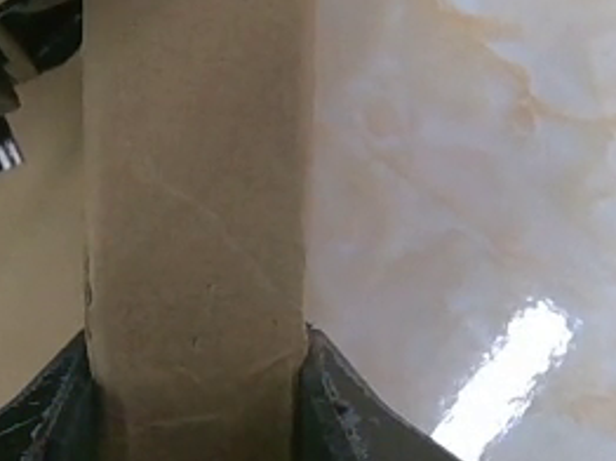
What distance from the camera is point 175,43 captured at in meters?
0.115

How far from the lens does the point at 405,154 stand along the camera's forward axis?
9.94 inches

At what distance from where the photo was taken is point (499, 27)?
0.250 meters

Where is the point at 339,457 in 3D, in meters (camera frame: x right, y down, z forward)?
(0.003, 0.024, 0.097)

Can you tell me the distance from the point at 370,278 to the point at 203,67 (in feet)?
0.479

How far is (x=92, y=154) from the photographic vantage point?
0.380ft

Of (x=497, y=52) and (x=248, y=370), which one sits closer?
(x=248, y=370)

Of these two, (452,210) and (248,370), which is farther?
(452,210)

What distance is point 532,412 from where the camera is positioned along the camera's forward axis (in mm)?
257

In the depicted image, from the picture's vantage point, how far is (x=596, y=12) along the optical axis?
24.9 cm

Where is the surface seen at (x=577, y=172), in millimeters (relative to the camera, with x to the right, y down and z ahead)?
(71, -15, 252)

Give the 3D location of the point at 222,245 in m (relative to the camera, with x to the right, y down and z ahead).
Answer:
(-0.011, 0.002, 0.119)

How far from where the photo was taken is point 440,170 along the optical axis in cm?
25.3

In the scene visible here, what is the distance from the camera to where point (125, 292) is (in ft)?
0.387

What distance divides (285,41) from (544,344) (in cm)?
16.3

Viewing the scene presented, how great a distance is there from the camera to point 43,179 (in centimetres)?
25.3

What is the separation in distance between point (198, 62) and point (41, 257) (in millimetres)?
153

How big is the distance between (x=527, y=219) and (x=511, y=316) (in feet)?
0.087

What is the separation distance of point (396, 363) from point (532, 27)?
9.7 cm
